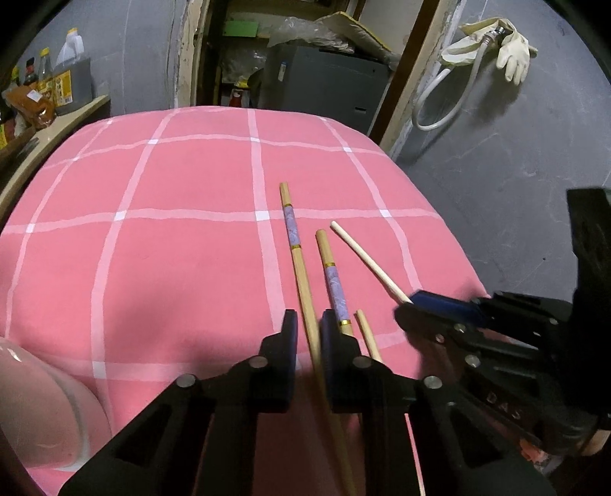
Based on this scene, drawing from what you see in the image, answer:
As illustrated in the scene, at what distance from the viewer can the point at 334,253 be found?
15.9 centimetres

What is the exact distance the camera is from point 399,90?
0.636 metres

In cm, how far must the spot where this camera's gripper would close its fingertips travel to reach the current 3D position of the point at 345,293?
3.0

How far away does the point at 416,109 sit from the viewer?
56.2cm

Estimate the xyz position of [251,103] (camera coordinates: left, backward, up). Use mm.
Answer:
(377, -1322, 1054)

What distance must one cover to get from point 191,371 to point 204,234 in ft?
0.275

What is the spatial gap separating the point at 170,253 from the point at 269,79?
127.4cm

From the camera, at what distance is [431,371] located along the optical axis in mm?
124

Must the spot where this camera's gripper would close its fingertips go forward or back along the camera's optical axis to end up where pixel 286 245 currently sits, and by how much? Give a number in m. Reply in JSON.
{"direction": "forward", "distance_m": 0.023}

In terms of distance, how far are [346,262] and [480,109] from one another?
76.9cm

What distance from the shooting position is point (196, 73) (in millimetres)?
438

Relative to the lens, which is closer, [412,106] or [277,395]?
[277,395]

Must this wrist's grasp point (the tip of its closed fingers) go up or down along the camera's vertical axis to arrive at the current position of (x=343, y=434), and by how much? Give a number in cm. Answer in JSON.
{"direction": "down", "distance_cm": 5.2}

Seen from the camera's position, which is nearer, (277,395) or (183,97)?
(277,395)

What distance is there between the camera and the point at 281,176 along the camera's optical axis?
0.193 metres

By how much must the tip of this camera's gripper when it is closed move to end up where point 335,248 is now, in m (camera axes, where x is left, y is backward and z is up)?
(-0.020, -0.031, 0.041)

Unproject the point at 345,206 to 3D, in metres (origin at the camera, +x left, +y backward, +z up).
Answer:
(-0.032, -0.190, 0.043)

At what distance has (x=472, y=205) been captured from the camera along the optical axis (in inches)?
23.30

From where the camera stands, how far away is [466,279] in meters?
0.185

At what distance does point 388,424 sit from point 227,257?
0.395 ft

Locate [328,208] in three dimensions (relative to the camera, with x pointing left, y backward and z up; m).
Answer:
(-0.017, -0.184, 0.039)

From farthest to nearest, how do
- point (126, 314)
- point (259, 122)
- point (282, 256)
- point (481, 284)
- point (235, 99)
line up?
point (235, 99)
point (259, 122)
point (481, 284)
point (282, 256)
point (126, 314)

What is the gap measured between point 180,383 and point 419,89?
881 millimetres

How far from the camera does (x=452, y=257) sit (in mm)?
195

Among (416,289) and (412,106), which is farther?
(412,106)

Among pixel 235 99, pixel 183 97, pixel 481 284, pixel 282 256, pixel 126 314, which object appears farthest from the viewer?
pixel 235 99

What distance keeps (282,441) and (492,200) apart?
2.474ft
